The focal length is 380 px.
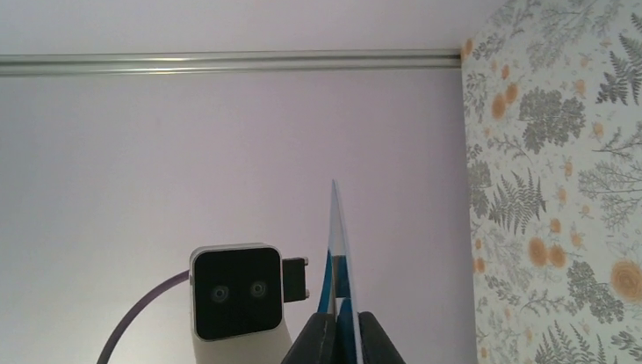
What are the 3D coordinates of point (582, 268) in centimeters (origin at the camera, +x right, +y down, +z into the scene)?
(31.2, 10.3, 42.6)

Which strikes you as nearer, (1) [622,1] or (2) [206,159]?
(1) [622,1]

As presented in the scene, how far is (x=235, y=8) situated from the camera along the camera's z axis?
1.874 feet

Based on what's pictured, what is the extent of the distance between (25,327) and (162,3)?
620 millimetres

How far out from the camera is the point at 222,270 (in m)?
0.180

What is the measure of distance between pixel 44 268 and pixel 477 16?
2.886ft

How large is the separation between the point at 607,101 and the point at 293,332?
0.620 m

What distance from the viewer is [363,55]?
0.734 meters

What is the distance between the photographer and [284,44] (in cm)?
69.6

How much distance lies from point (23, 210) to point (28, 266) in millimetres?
103

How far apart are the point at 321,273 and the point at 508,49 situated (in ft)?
1.650

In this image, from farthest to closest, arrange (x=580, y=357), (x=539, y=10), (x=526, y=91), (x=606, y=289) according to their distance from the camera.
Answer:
(x=526, y=91), (x=539, y=10), (x=580, y=357), (x=606, y=289)

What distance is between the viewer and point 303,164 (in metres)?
0.738

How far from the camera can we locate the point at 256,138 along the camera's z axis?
737 millimetres

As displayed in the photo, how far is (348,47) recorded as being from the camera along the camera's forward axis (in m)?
0.714

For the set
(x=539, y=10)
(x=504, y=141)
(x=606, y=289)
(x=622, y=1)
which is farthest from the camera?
(x=504, y=141)

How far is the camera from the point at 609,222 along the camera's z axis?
0.387 m

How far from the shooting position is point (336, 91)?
0.749 metres

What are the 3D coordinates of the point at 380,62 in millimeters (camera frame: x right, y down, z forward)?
(118, -233, 743)

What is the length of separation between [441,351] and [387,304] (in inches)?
5.84

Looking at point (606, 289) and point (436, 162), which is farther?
point (436, 162)

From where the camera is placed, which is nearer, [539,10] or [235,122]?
[539,10]

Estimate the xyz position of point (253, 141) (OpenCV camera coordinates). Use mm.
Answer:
(-129, -76, 736)
